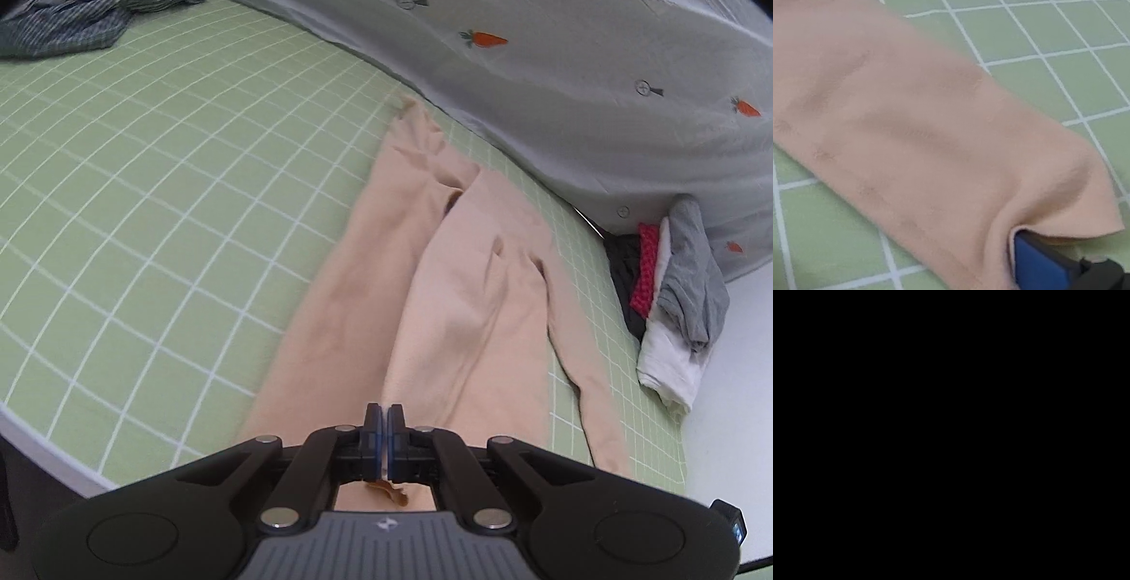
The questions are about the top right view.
> How much distance separates the camera from the cuff at [994, 279] (cm)? No need to be exact.
15 centimetres.
> Which one's nearer, the surface at [1084, 16] or the surface at [861, 59]?
The surface at [861, 59].
> Is the surface at [1048, 106] set back farther from the camera than the surface at [1113, 245]?
Yes.
> What's the z-distance of the surface at [1046, 248] from the camera (cm)? No need to be exact.
11 centimetres.
> How far back from the lens is the surface at [1128, 161] (cm)? No need to be exact.
20 centimetres.
> Find out if the surface at [773, 12] is farther than 50 centimetres from the camera
No.
